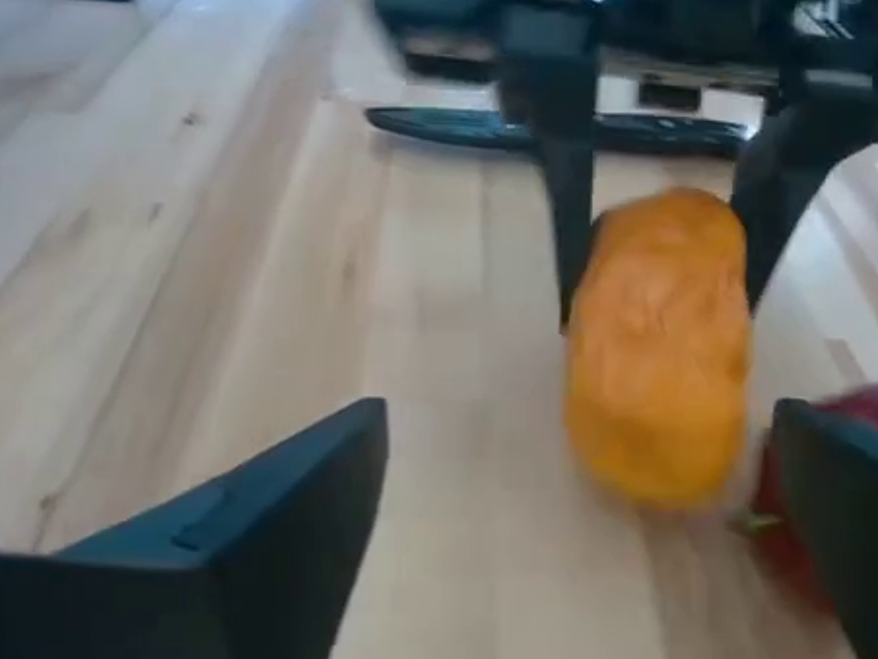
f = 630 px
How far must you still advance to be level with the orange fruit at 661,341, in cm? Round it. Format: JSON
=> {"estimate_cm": 5}
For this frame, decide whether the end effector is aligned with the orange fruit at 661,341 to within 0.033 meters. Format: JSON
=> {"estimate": true}
